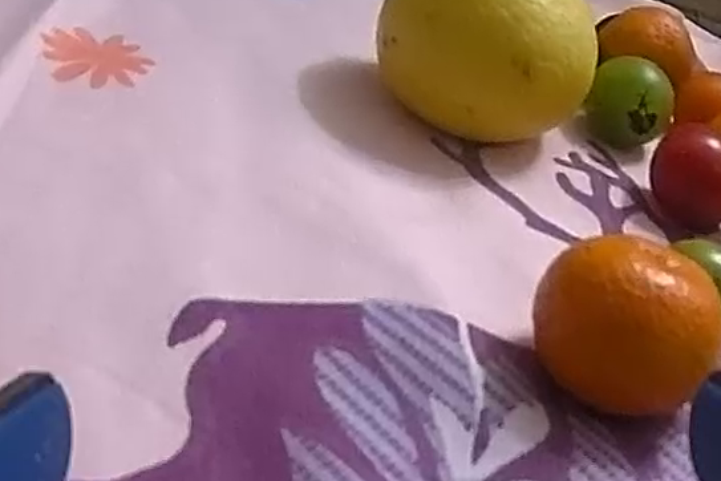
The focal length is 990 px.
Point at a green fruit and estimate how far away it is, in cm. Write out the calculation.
Position in the image: (631, 93)
Edges: (628, 56), (628, 148)
Size in the image = 148 - 56 = 92 px
True size ~ 2.9 cm
Distance from the camera = focal length * true size / size in the image = 990 * 2.9 / 92 = 31.2 cm
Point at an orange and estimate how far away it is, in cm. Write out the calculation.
Position in the image: (631, 320)
Edges: (630, 238), (630, 415)
Size in the image = 415 - 238 = 177 px
True size ~ 3.5 cm
Distance from the camera = focal length * true size / size in the image = 990 * 3.5 / 177 = 19.6 cm
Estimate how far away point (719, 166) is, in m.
0.268
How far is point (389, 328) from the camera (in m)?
0.197
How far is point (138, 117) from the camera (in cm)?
23.9
